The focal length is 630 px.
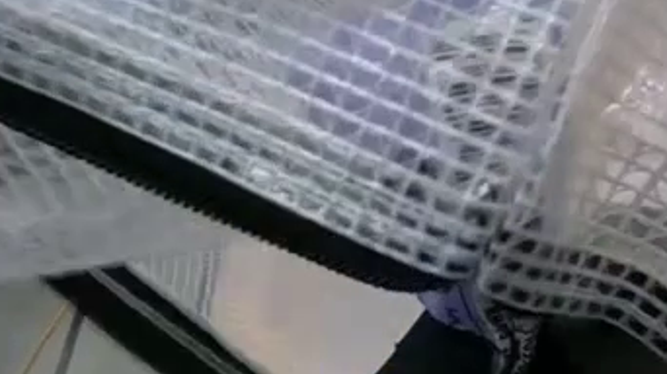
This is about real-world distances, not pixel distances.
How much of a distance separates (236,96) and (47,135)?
0.021 meters

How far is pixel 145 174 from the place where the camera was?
0.236 ft

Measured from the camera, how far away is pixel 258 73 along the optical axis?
2.80 inches

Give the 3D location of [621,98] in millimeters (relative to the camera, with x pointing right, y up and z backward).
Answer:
(33, 10, -69)

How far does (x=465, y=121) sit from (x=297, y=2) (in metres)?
0.023

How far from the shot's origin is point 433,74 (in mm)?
69

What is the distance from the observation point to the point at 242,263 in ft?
1.398

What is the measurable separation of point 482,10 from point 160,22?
35 mm

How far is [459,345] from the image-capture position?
0.237 feet

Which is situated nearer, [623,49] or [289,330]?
[623,49]

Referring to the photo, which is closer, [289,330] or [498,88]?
[498,88]

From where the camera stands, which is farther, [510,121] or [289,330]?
[289,330]

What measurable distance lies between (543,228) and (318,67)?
0.100 feet

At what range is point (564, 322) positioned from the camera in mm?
75

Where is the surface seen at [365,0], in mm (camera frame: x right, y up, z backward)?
(4, 21, -71)

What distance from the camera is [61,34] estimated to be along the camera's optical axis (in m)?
0.072

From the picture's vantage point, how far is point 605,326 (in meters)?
0.074

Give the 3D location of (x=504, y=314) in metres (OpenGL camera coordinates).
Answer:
(0.020, -0.015, -0.073)

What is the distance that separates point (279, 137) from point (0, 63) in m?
0.030

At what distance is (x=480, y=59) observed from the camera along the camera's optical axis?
6.8cm
